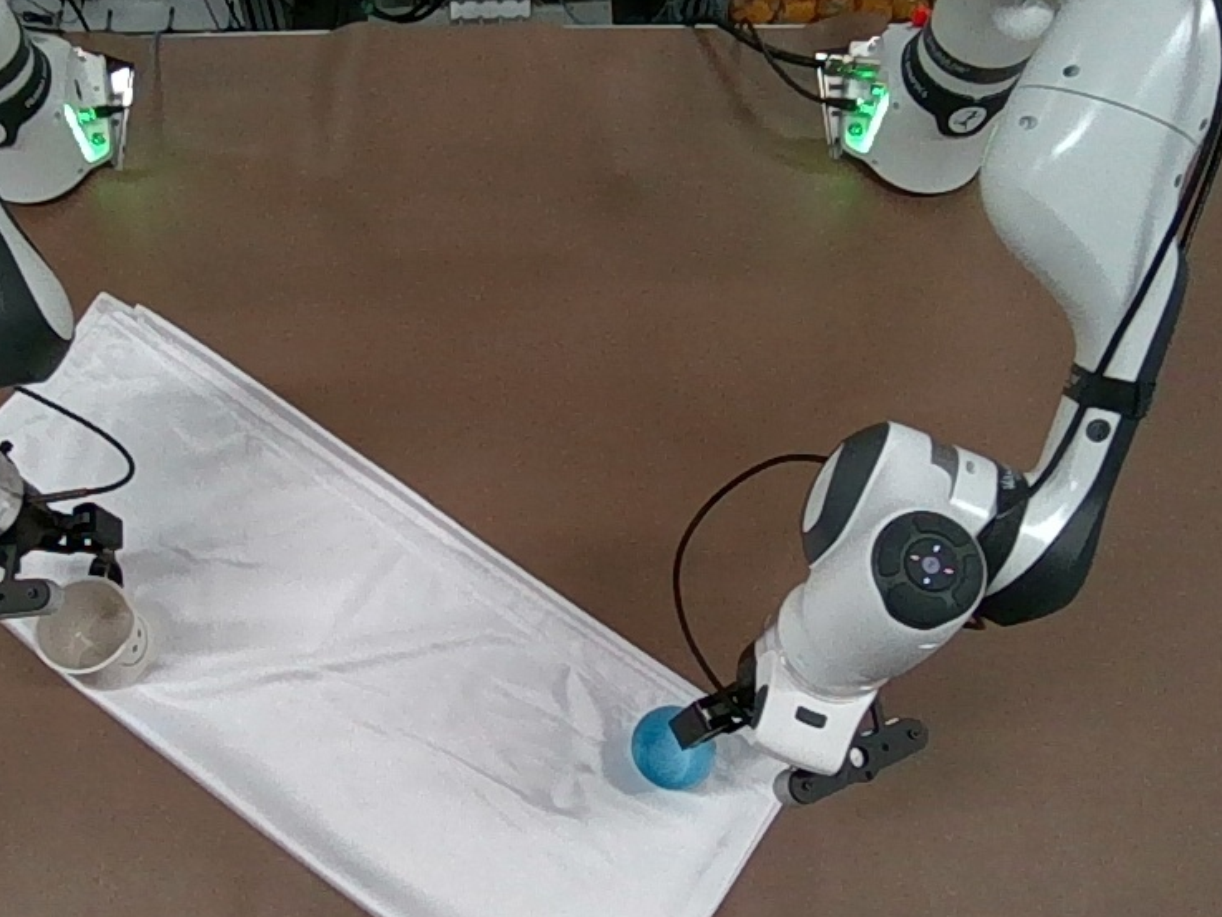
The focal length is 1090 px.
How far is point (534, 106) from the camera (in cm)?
129.1
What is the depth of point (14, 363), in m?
0.75
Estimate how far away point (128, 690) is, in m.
1.07
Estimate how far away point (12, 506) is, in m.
0.83
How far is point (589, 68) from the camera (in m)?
1.31
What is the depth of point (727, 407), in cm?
116.0
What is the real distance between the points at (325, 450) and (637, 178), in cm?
48.7
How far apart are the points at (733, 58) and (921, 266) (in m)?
0.35
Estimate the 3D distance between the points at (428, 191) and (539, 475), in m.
0.37
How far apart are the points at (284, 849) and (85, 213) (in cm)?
76.2
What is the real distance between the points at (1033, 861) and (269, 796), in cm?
70.8
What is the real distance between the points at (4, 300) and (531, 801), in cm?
62.2
